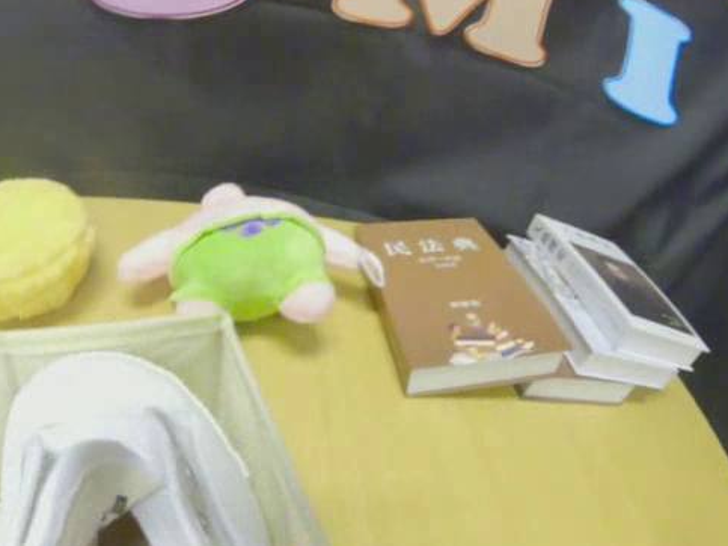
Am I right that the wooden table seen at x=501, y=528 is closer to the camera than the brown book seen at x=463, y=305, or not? Yes.
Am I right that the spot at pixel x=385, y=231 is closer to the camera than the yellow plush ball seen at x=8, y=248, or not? No.
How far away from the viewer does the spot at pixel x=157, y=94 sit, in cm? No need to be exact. About 71 centimeters.
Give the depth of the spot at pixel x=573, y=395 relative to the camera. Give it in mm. About 508 millimeters.
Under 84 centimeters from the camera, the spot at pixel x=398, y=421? Yes.
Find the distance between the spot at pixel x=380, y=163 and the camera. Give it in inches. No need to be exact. About 34 inches.
